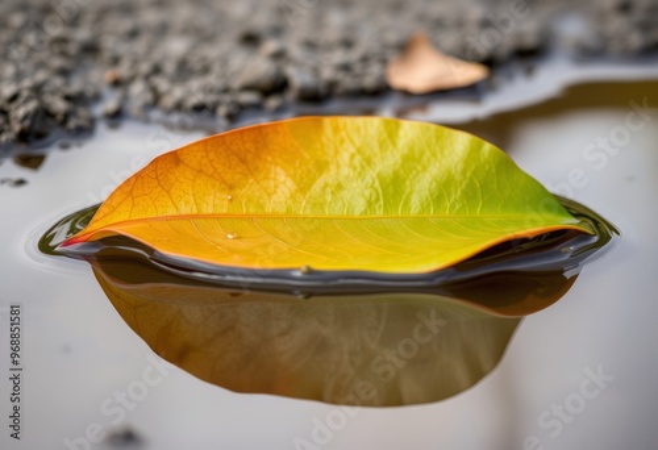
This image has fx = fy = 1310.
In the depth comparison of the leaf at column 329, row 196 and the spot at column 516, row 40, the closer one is the leaf at column 329, row 196.
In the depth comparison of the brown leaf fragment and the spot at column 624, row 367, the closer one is the spot at column 624, row 367.
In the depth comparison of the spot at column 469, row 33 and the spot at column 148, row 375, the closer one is the spot at column 148, row 375.
